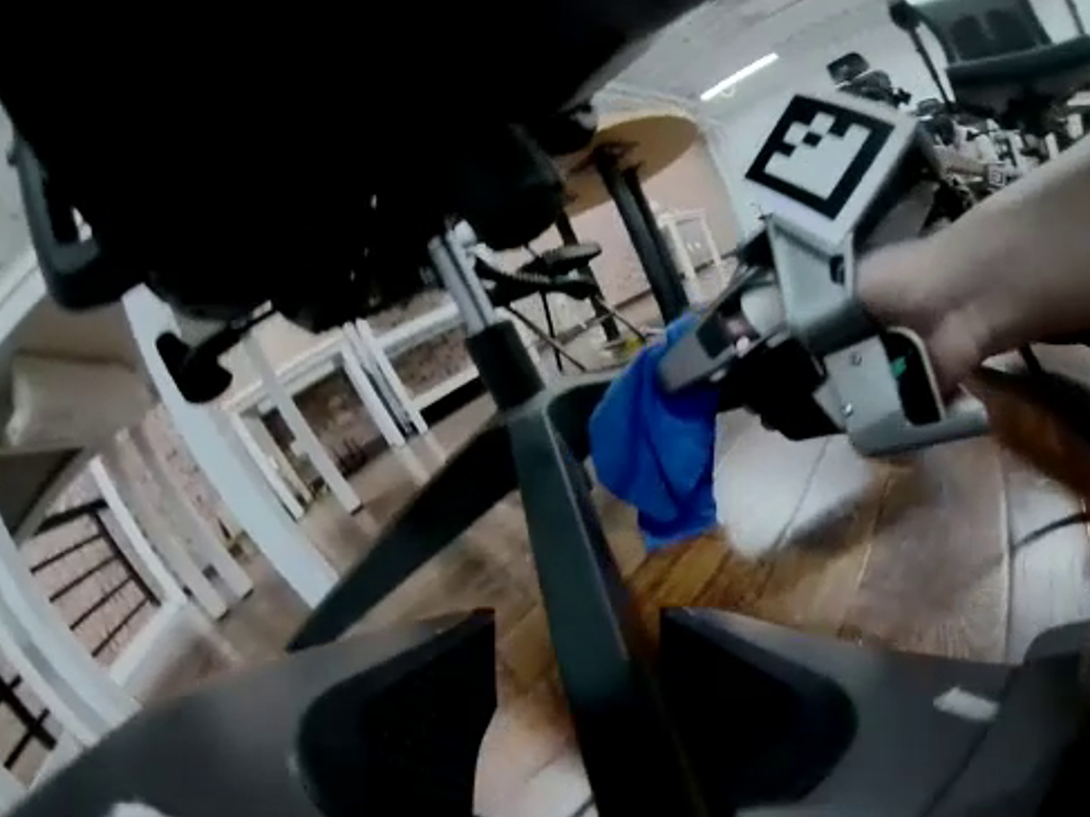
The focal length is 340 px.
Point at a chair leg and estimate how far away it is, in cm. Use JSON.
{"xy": [477, 475], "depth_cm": 29.0}
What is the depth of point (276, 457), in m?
1.855
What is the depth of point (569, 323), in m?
3.203
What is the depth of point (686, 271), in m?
3.215
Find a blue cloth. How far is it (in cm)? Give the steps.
Pixel: (652, 439)
Endpoints: (592, 432), (712, 432)
Span in pixels = 712 − 592 = 120 px
Actual span ≈ 9.1 cm
Depth = focal length × actual span ÷ span in pixels = 340 × 9.1 ÷ 120 = 25.8 cm
